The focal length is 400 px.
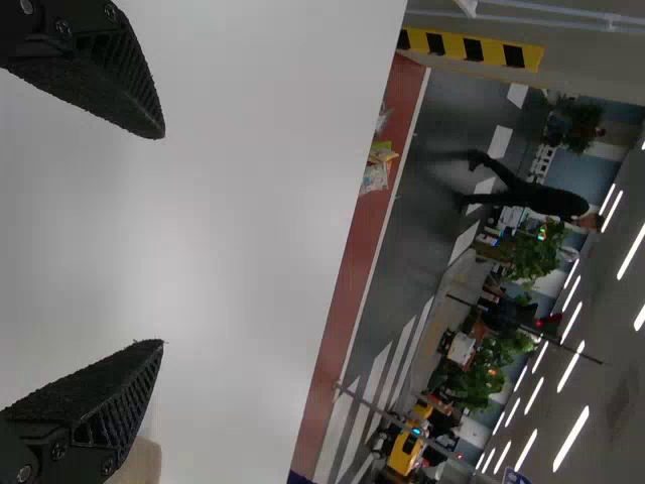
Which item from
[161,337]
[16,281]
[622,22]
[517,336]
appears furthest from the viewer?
[517,336]

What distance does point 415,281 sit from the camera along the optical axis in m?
5.18

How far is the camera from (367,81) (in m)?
0.50

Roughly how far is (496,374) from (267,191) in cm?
1216.5

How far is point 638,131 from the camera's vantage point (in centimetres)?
1143.3

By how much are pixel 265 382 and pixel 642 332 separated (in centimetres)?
620.5

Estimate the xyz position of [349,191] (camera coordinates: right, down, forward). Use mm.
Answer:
(40, -68, 573)

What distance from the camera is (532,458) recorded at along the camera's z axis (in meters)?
7.07

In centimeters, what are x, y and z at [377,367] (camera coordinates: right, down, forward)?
(71.9, 167.5, 511.3)

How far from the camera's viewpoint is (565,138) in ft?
40.83

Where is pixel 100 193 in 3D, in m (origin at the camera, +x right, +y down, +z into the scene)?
(-0.149, -0.030, 0.265)

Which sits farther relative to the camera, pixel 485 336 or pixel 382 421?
pixel 485 336

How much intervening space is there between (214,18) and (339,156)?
0.25 meters

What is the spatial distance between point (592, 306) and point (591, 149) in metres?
6.54

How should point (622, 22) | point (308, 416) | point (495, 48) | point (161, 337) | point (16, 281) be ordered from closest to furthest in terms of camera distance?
point (16, 281) < point (161, 337) < point (622, 22) < point (495, 48) < point (308, 416)

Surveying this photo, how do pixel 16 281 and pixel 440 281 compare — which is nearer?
pixel 16 281

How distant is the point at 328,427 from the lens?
4.30m

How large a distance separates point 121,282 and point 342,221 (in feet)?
1.13

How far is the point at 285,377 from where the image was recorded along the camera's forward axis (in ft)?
2.05

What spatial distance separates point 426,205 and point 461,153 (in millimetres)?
941

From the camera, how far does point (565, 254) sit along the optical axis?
11.22 meters

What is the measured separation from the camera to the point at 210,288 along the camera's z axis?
1.306 feet

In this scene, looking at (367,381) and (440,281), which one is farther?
(440,281)
